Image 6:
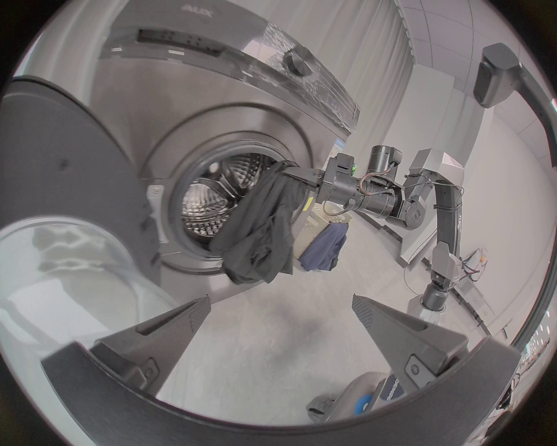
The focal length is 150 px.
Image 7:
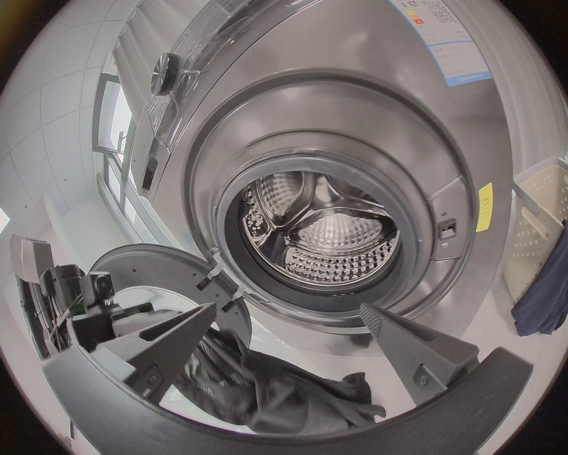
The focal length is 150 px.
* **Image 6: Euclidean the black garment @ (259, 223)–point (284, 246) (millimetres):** 67
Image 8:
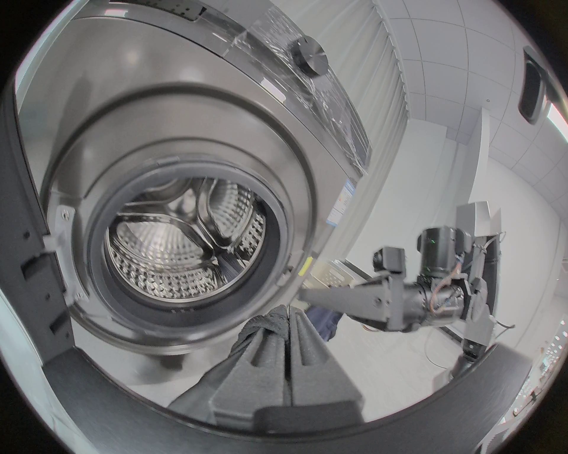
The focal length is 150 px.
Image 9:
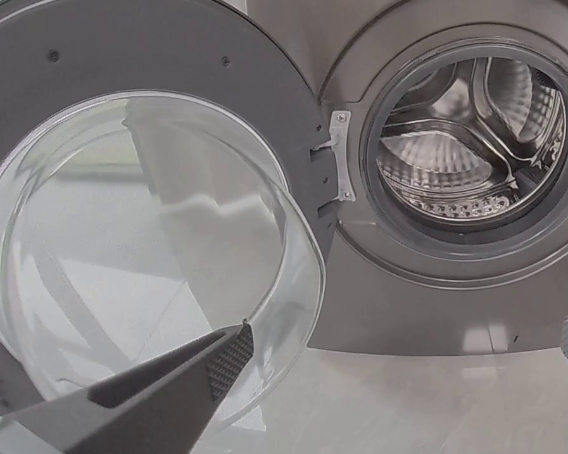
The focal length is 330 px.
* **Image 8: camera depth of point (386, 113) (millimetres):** 1240
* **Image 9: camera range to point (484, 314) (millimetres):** 517
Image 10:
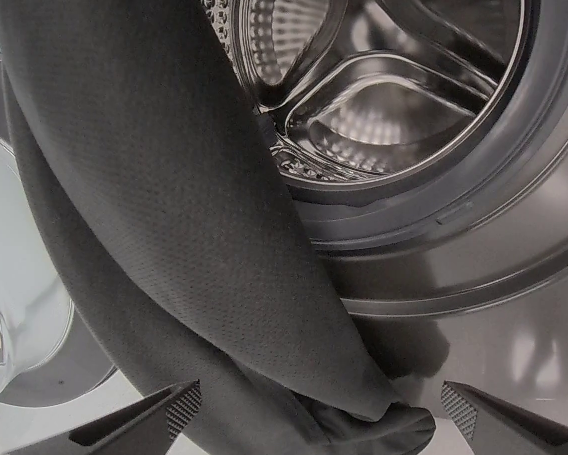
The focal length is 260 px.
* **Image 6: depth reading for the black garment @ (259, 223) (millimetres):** 292
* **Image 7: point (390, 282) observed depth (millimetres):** 215
